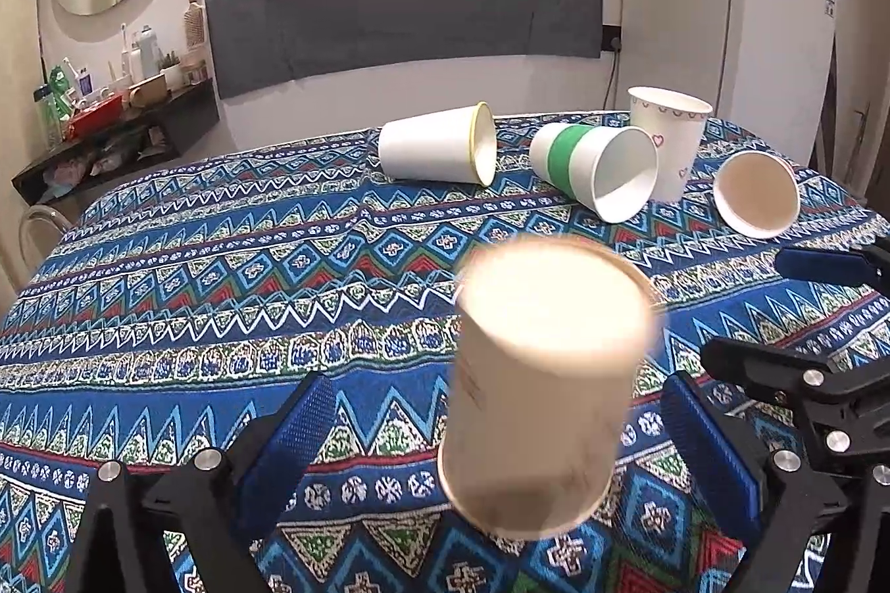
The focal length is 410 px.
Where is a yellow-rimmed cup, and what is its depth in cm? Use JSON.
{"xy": [442, 154], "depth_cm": 31.3}
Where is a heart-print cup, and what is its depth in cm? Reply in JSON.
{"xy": [671, 141], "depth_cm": 29.3}
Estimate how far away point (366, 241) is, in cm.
26.8
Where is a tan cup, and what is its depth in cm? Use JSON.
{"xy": [542, 391], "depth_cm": 8.8}
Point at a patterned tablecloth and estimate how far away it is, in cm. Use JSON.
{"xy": [234, 261], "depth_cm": 25.5}
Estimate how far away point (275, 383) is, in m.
0.173
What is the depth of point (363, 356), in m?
0.189
